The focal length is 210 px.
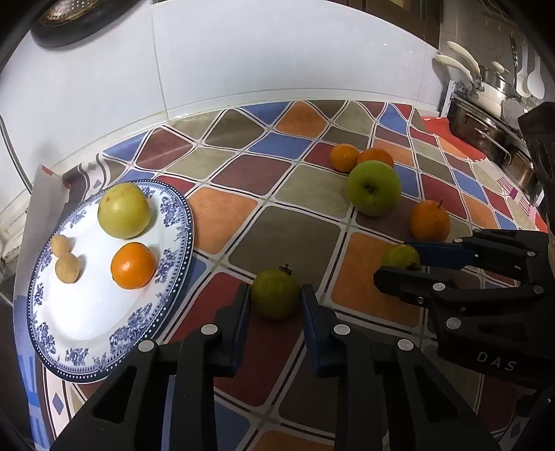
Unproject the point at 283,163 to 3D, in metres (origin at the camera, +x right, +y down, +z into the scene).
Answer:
(0.010, -0.083, 0.236)

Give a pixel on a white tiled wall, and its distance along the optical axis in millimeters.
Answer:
(277, 52), 241 millimeters

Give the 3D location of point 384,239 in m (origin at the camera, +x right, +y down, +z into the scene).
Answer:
(0.091, 0.003, 0.162)

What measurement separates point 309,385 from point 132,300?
0.418 ft

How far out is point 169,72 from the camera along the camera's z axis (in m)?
0.208

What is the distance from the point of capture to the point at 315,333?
3.09 inches

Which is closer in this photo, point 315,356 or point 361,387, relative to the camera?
point 361,387

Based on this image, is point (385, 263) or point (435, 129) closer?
point (385, 263)

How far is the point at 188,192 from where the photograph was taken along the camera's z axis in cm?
20.4

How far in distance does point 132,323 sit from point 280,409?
0.104 metres

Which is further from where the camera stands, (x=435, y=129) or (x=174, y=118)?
(x=435, y=129)

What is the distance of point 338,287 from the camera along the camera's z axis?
135mm

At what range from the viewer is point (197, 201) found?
19.4 cm

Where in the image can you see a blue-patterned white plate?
[87,312]

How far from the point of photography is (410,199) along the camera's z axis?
19.8cm

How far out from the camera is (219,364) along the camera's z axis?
63mm

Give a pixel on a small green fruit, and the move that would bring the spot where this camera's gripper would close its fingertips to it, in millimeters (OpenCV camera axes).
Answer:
(275, 294), offset (1, -5, -23)

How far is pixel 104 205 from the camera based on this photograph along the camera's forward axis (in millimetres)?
131

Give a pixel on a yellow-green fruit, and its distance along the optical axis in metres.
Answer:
(123, 215), 0.138 metres

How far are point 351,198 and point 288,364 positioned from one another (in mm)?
137

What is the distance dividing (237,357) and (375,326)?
0.296ft
